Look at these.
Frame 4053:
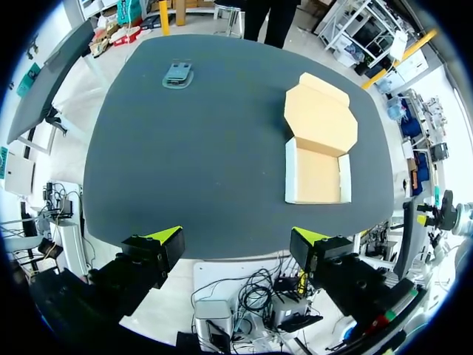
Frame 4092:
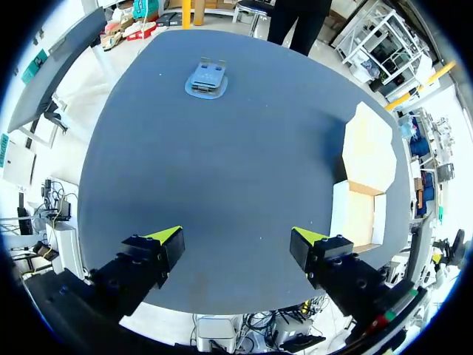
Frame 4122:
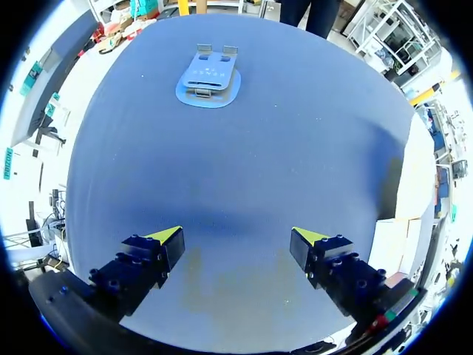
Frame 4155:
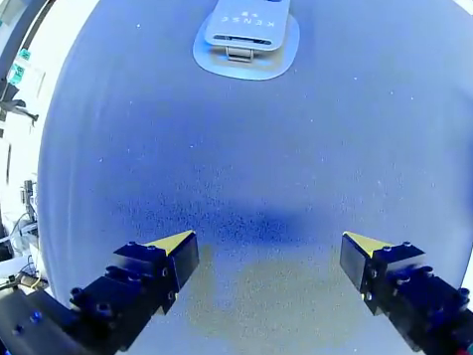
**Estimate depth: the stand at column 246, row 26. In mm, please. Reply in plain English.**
Estimated at 121 millimetres.

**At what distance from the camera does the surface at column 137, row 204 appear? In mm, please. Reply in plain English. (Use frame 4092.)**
207 millimetres from the camera.

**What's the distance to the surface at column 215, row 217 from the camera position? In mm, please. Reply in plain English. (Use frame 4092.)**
The depth is 228 millimetres.

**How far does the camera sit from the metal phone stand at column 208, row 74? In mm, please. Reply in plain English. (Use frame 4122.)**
Its depth is about 162 millimetres.

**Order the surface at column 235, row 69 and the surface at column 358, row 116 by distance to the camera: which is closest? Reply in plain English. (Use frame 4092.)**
The surface at column 358, row 116 is the nearer one.

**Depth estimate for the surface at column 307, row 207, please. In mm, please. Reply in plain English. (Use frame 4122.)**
It's roughly 165 millimetres from the lens.

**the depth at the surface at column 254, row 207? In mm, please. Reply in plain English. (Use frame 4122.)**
159 millimetres, roughly.

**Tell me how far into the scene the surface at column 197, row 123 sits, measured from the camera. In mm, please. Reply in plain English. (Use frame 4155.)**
It's about 142 millimetres away.

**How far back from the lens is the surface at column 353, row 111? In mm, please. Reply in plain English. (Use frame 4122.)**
It's about 200 millimetres away.

